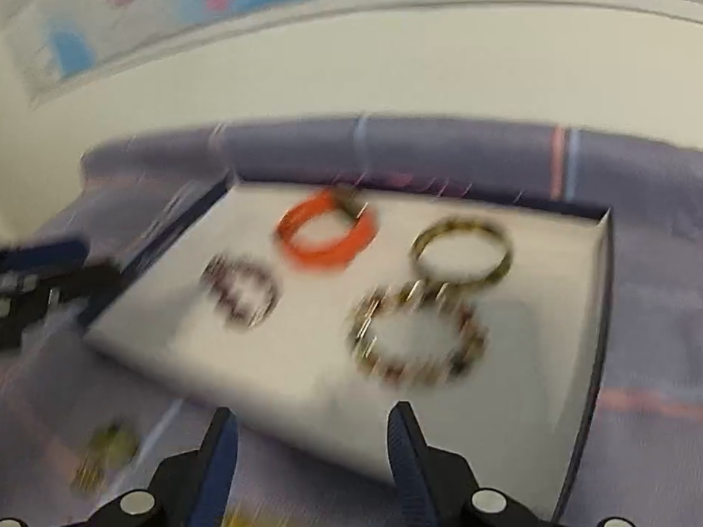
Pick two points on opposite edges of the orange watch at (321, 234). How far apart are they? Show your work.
Physical size ≈ 6.1 cm
Endpoints: (294, 261), (358, 199)
Size in the image = sqrt((358 - 294)^2 + (261 - 199)^2) = 89 px
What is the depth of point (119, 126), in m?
0.560
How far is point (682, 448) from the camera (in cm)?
13.9
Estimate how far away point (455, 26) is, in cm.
26.9
